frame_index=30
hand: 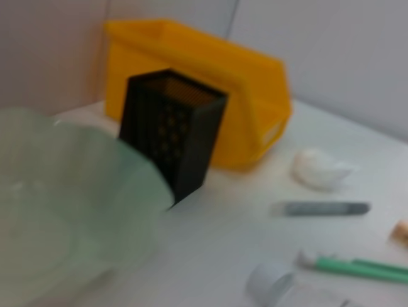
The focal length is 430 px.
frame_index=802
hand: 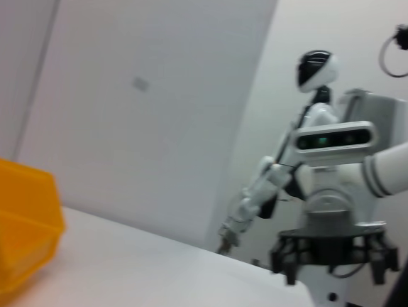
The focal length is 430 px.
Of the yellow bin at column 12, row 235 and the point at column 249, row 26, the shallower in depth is the yellow bin at column 12, row 235.
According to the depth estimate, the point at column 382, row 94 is 97.9in from the camera.
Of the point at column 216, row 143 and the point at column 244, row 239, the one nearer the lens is the point at column 216, row 143.
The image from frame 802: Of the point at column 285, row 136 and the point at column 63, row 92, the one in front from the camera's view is the point at column 63, row 92.
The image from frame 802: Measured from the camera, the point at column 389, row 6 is 96.7in away.
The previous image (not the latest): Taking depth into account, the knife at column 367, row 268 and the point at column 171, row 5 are 18.0in apart.
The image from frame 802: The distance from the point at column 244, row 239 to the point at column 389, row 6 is 61.6in.
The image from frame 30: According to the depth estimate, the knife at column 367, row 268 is 15.6in from the camera.
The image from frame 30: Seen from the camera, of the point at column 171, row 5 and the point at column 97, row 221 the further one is the point at column 171, row 5.
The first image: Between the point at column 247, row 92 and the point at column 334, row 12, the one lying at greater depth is the point at column 334, row 12.
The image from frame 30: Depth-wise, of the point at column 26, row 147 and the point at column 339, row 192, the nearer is the point at column 26, row 147.
